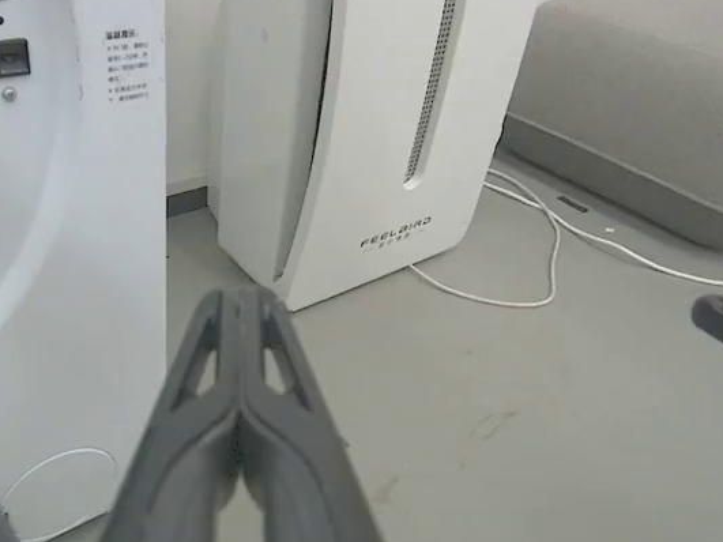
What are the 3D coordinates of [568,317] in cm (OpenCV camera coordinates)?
(30.8, 7.2, 108.0)

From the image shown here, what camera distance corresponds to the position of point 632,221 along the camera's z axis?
135.3cm

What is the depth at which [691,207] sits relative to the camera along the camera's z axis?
1.25 metres

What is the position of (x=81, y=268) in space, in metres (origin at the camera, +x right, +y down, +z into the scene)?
(-0.201, -0.001, 0.452)

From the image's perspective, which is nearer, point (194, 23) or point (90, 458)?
point (90, 458)

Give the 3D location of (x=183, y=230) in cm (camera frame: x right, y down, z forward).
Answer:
(-30.0, -6.7, 107.8)

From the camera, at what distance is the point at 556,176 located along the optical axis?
1451 millimetres

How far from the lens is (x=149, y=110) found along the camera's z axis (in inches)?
16.47

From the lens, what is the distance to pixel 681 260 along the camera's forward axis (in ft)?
4.13

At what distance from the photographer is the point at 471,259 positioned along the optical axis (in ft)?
3.83

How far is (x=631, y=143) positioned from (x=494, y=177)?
260mm

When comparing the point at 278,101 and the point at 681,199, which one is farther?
the point at 681,199

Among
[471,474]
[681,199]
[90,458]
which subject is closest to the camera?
[90,458]

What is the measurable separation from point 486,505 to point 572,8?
3.123 ft

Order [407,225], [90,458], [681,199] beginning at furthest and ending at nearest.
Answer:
[681,199], [407,225], [90,458]

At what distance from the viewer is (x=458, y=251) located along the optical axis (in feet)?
3.88

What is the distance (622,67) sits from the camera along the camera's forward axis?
4.087 feet

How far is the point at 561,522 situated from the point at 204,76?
30.42 inches

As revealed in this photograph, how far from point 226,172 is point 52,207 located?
574 millimetres

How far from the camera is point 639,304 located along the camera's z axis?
113.4 centimetres

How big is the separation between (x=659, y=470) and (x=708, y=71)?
66.6 centimetres

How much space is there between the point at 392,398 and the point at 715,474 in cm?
39.3

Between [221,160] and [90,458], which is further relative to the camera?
[221,160]
